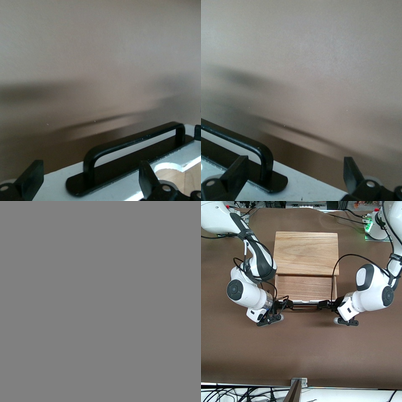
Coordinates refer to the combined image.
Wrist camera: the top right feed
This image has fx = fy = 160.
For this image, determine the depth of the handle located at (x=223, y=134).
17.7cm.
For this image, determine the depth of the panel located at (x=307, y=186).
16.8cm.
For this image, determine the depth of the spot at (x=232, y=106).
38.1cm.
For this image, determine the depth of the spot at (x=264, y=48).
32.9cm.
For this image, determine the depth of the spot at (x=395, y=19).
22.9cm.
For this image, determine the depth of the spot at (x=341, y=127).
27.7cm.
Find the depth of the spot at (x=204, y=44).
40.2cm.
